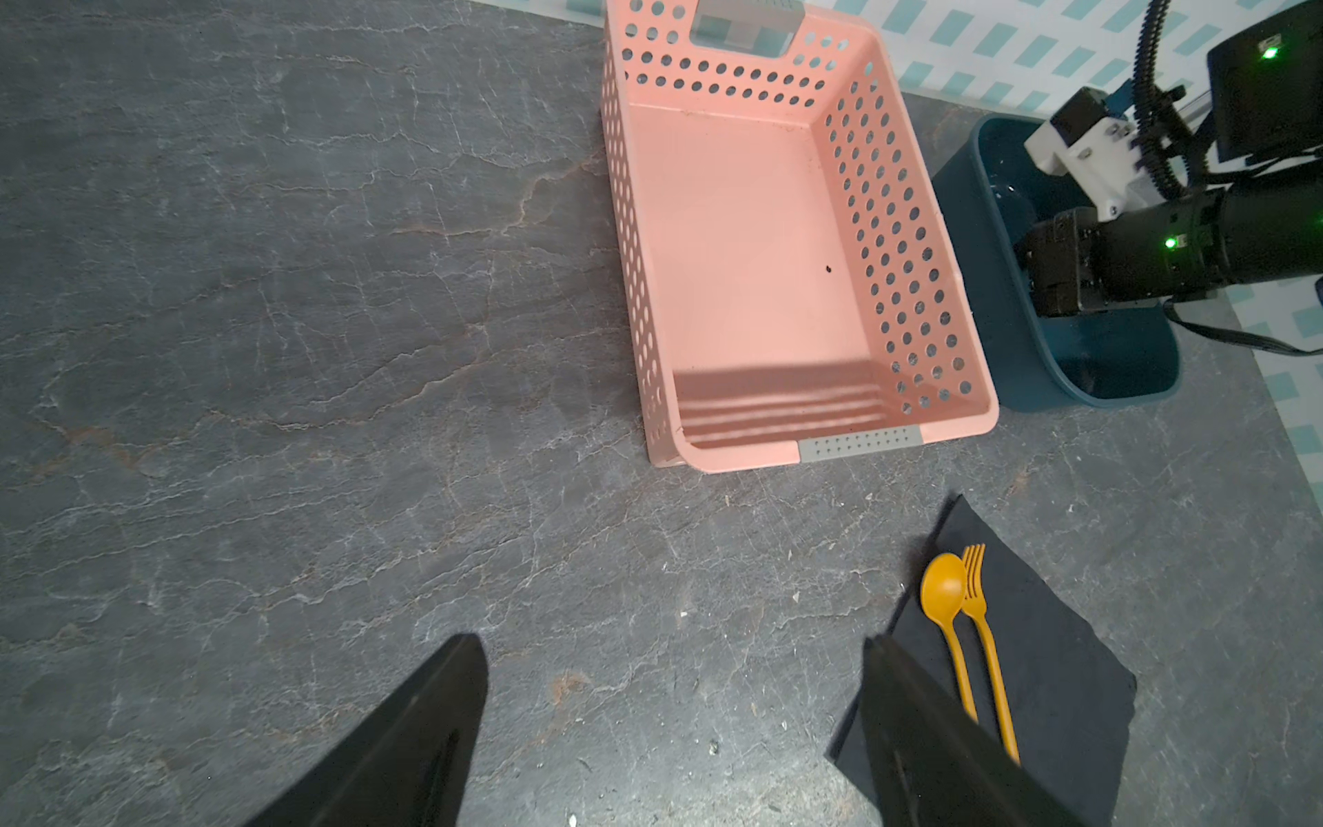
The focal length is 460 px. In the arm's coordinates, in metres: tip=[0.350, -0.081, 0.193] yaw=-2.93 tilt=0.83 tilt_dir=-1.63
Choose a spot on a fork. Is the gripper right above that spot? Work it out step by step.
Fork: pixel (976, 604)
Where the gripper would land: (572, 603)
Offset right in the picture: about 0.285 m
Offset up in the picture: about -0.007 m
Picture right, in the arm's axes = (cos(yaw), sin(yaw)) = (cos(-2.93), sin(-2.93)) = (-0.978, -0.210)
Picture up, in the arm's axes = (-sin(yaw), cos(yaw)) = (0.210, -0.978)
Move = offset right * picture right + offset up * picture up = 0.285 * (-0.978, -0.210) + (-0.007) * (0.210, -0.978) = (-0.280, -0.053) m
Target = tip + move = (0.350, -0.081) + (-0.280, -0.053) = (0.070, -0.134) m
Distance to move = sqrt((-0.280)^2 + (-0.053)^2) = 0.285 m
Lined up (within 0.02 m)? 0.285 >= 0.02, so no
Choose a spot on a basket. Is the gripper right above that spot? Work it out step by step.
Basket: pixel (810, 351)
Where the gripper would land: (572, 603)
Offset right in the picture: about 0.168 m
Offset up in the picture: about 0.161 m
Picture right, in the arm's axes = (cos(yaw), sin(yaw)) = (cos(-2.93), sin(-2.93)) = (-0.978, -0.210)
Picture up, in the arm's axes = (-sin(yaw), cos(yaw)) = (0.210, -0.978)
Move = offset right * picture right + offset up * picture up = 0.168 * (-0.978, -0.210) + 0.161 * (0.210, -0.978) = (-0.130, -0.193) m
Target = tip + move = (0.350, -0.081) + (-0.130, -0.193) = (0.220, -0.274) m
Distance to move = sqrt((-0.130)^2 + (-0.193)^2) = 0.233 m
Lined up (within 0.02 m)? 0.233 >= 0.02, so no
